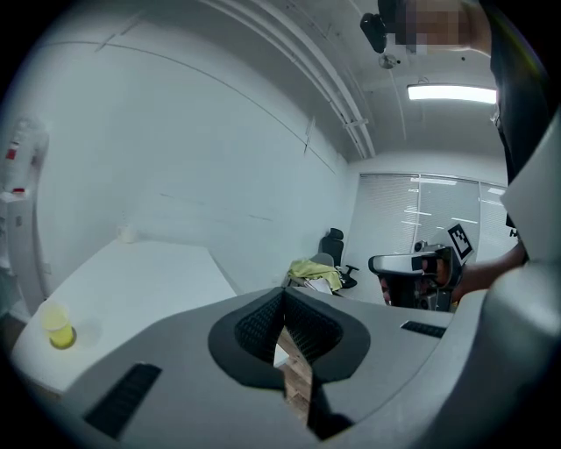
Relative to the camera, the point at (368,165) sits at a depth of 83 in.
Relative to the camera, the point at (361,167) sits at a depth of 87 in.
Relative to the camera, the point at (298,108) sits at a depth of 53 in.
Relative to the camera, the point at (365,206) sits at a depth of 83 in.
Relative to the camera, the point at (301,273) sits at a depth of 62 in.
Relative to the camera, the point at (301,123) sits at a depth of 56 in.
